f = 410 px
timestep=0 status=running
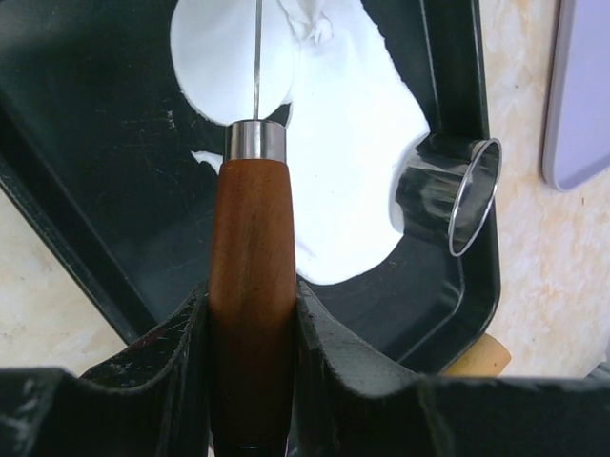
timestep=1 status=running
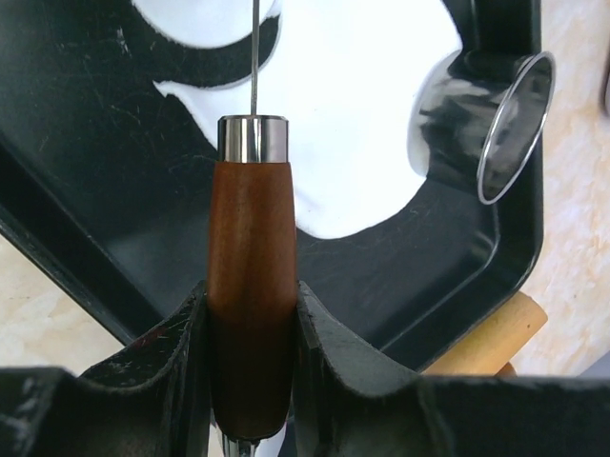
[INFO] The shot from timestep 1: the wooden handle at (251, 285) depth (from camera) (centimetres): 10.9
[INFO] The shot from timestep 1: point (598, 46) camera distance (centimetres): 27.8
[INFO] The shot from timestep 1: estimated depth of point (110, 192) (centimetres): 15.8
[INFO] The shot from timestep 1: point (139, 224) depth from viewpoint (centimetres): 17.0
